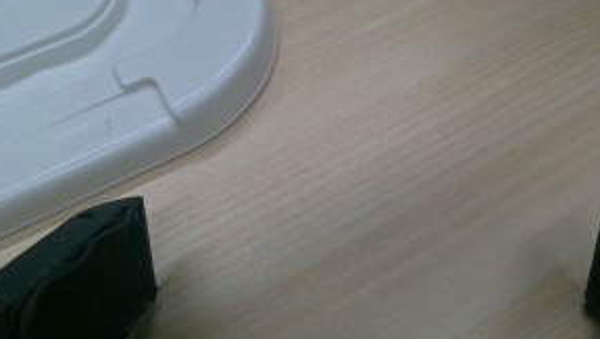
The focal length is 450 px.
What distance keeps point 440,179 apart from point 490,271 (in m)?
0.026

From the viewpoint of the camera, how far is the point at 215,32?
0.410ft

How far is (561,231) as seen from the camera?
0.107 metres

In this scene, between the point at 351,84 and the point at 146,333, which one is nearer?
the point at 146,333

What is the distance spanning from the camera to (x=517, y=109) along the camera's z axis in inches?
4.87

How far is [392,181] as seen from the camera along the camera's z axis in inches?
4.56

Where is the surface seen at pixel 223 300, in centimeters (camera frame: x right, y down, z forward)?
(-1.7, 3.0, 10.5)

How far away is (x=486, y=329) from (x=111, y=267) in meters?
0.079

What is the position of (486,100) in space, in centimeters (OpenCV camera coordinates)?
(5.3, -1.9, 12.5)

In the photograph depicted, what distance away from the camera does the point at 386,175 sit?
4.60 inches

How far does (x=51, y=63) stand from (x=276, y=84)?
6.1cm

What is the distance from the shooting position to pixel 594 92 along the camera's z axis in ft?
0.410

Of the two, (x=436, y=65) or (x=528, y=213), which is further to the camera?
(x=436, y=65)

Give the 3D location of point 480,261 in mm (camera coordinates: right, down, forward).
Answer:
(43, 22, 105)

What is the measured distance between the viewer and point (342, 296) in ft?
0.339

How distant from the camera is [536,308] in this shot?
9.9 centimetres

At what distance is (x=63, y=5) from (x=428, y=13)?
0.107 meters

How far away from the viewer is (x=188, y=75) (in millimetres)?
119

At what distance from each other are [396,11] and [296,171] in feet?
0.209
